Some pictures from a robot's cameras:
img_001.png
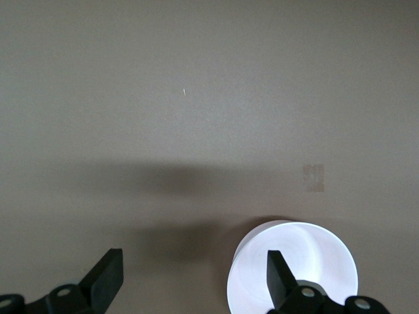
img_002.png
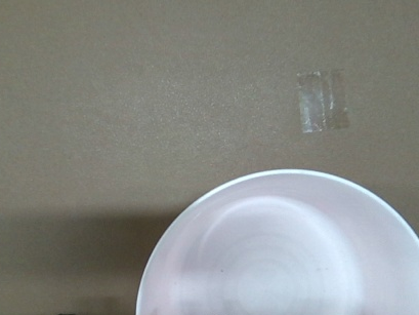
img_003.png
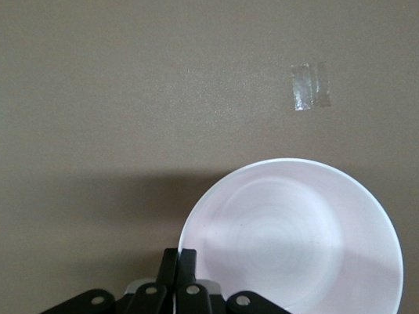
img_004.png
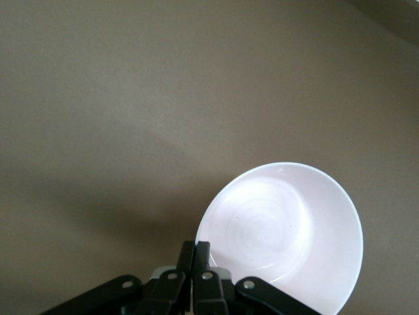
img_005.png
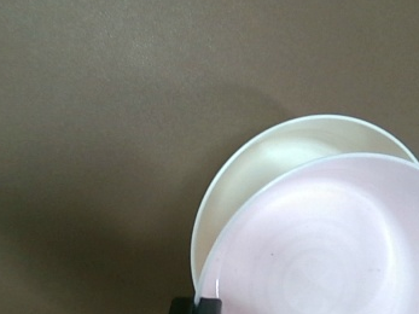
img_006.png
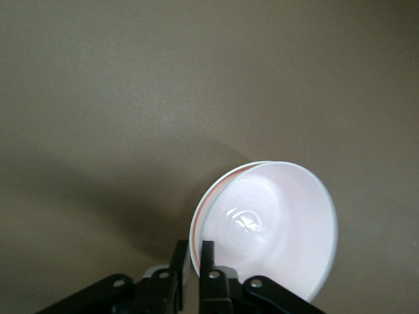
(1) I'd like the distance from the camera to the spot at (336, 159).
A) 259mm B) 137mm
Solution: A
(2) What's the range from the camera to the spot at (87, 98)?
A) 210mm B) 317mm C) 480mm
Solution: A
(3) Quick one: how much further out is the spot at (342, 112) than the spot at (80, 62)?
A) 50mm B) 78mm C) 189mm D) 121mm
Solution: A
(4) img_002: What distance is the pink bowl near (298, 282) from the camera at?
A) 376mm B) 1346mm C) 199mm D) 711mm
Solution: C
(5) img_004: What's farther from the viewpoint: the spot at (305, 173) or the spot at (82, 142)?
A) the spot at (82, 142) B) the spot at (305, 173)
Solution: A
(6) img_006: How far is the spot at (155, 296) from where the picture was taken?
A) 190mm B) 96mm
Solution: B
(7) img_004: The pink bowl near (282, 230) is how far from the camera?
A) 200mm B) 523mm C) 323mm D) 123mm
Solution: A
